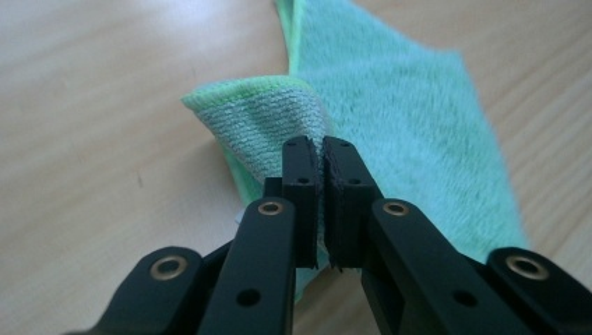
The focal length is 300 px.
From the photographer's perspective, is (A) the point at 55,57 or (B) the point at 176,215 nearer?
(B) the point at 176,215

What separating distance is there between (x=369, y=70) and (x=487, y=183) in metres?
0.091

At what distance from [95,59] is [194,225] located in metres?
0.141

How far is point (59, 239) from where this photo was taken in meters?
0.149

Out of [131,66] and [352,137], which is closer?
[352,137]

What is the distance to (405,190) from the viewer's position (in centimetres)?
15.0

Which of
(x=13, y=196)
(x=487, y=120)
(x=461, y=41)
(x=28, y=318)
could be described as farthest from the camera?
(x=461, y=41)

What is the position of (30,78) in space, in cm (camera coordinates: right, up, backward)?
(-17.1, 5.7, -19.3)

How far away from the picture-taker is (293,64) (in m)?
0.189

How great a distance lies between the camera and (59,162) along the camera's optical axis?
167 mm

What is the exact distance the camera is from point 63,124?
178 millimetres

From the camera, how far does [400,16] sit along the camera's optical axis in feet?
0.735

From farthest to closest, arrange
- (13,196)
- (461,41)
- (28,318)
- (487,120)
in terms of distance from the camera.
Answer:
1. (461,41)
2. (487,120)
3. (13,196)
4. (28,318)

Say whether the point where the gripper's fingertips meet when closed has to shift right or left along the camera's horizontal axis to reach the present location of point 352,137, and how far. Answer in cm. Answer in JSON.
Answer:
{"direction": "right", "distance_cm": 2.6}

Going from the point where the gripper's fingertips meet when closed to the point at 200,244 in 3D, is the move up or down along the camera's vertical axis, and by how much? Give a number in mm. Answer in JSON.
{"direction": "down", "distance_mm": 43}

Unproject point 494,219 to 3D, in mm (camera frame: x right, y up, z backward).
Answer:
(93, -24, -141)

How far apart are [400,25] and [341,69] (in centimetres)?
7.3

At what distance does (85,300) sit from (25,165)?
87 millimetres

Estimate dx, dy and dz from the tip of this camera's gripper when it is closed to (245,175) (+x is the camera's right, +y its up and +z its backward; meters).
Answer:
(-0.032, -0.009, -0.053)

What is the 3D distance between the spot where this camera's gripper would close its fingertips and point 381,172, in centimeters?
6.1

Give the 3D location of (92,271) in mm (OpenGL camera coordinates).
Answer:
(-96, -49, -142)

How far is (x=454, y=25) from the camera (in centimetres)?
22.0

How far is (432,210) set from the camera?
0.147 meters

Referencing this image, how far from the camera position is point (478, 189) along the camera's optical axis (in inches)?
5.89

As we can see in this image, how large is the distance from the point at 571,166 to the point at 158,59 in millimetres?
261

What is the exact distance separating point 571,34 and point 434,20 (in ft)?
0.321
